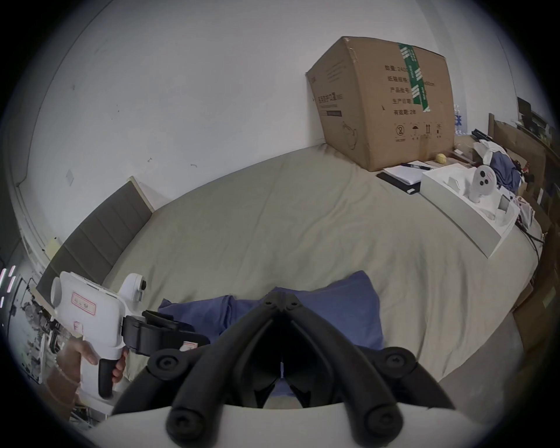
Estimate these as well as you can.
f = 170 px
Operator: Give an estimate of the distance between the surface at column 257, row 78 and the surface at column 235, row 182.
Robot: Around 67.5 centimetres, point to point.
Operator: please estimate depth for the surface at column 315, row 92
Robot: Somewhere near 76.8 centimetres.
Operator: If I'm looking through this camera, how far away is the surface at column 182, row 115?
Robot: Approximately 82.5 centimetres.
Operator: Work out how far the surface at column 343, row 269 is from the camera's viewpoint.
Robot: The surface at column 343, row 269 sits about 28.0 centimetres away.
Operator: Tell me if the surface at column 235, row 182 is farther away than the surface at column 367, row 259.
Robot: Yes.
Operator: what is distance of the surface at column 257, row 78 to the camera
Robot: Close to 74.9 centimetres.
